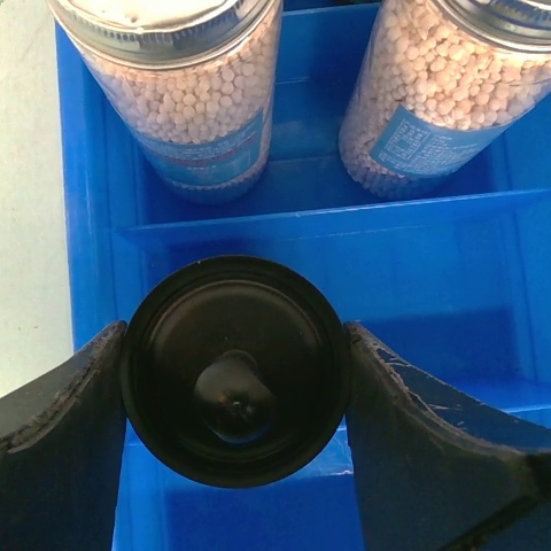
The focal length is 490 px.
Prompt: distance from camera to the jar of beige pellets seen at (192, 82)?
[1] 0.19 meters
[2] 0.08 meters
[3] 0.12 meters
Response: 3

